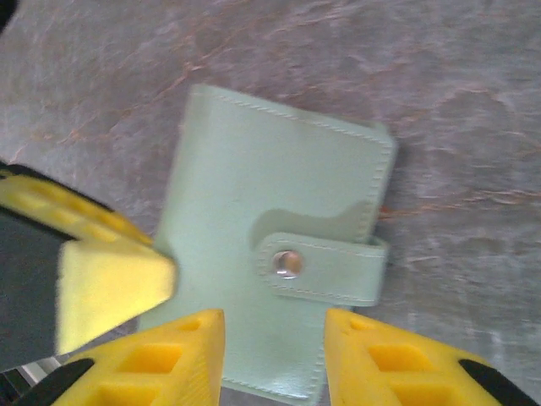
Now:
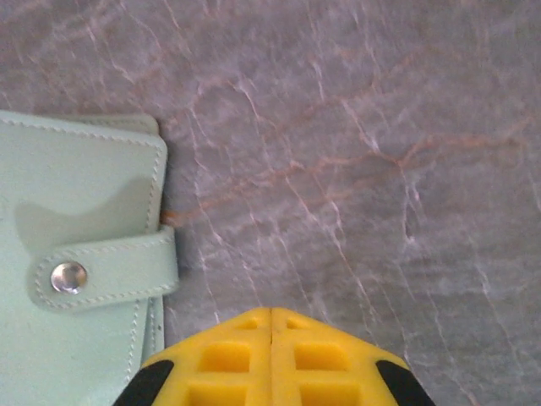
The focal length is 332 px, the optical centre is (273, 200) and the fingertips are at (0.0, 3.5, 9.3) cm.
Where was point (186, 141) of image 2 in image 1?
[419, 142]
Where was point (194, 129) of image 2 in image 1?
[432, 132]
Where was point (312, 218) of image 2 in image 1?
out of view
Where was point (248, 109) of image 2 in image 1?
[506, 122]
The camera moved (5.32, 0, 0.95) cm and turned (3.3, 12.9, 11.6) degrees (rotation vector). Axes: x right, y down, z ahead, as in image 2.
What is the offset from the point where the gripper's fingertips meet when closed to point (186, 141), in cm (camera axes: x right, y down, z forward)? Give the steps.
Same point in image 1: (419, 142)
Lens distortion: small
Without the rotation = (419, 142) rotated by (-3.3, -12.9, -11.6) degrees = (325, 146)
Disparity in x = 325 - 186 = 139 px
Pixels from centre = 325 - 273 = 52 px
Depth = (focal length * move right - pixels from centre * move ahead) / disparity = (332 * 5.32 - 52 * 0.95) / 139 = (1766.24 - 49.4) / 139 = 1716.84 / 139 = 12.4 cm
Right of the camera = (x - centre x) * depth / focal length = (186 - 273) * 12.4 / 332 = -3.2 cm
Down from the camera = (y - centre y) * depth / focal length = (141 - 200) * 12.4 / 332 = -2.2 cm
Offset = (right, down, depth) - fingertips = (-3.2, -2.2, 12.4) - (0.0, 3.5, 9.3) = (-3.2, -5.7, 3.1) cm
Would closing now pinch that exact spot? no
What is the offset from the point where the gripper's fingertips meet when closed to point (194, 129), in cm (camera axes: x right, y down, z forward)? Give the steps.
Same point in image 1: (432, 132)
Lens distortion: small
Without the rotation = (432, 132) rotated by (-3.3, -12.9, -11.6) degrees = (334, 135)
Disparity in x = 334 - 194 = 140 px
Pixels from centre = 334 - 273 = 61 px
Depth = (focal length * move right - pixels from centre * move ahead) / disparity = (332 * 5.32 - 61 * 0.95) / 140 = (1766.24 - 57.95) / 140 = 1708.29 / 140 = 12.2 cm
Right of the camera = (x - centre x) * depth / focal length = (194 - 273) * 12.2 / 332 = -2.9 cm
Down from the camera = (y - centre y) * depth / focal length = (129 - 200) * 12.2 / 332 = -2.6 cm
Offset = (right, down, depth) - fingertips = (-2.9, -2.6, 12.2) - (0.0, 3.5, 9.3) = (-2.9, -6.1, 2.9) cm
Would closing now pinch that exact spot? no
